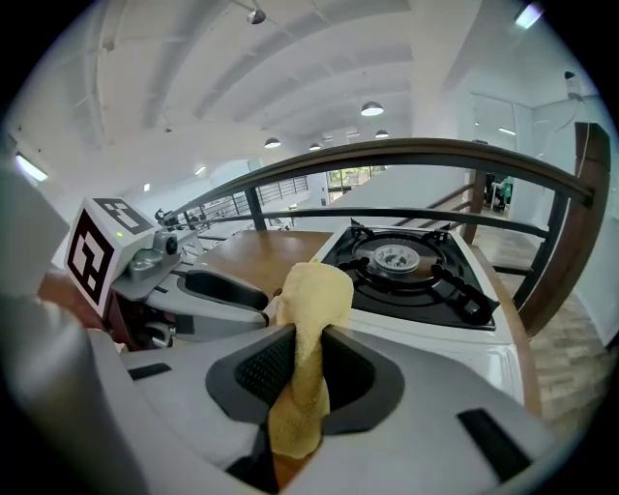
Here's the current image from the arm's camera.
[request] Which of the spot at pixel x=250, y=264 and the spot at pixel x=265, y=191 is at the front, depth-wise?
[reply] spot at pixel x=250, y=264
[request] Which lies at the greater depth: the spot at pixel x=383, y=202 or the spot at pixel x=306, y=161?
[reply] spot at pixel x=383, y=202
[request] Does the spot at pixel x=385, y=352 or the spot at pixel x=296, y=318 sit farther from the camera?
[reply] spot at pixel x=296, y=318
